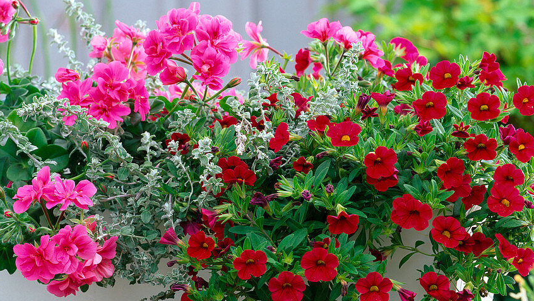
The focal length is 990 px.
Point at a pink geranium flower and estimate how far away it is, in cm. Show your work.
Pixel: (69, 193)
Endpoints: (43, 194), (94, 193)
Size in the image = √((94 − 43)² + (194 − 193)²) = 51 px
Real size ≈ 5.4 cm
Distance = focal length × real size ÷ size in the image = 990 × 5.4 ÷ 51 = 104.8 cm
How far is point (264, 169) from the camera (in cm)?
109.0
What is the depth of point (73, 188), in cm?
105.9
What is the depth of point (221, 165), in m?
1.08
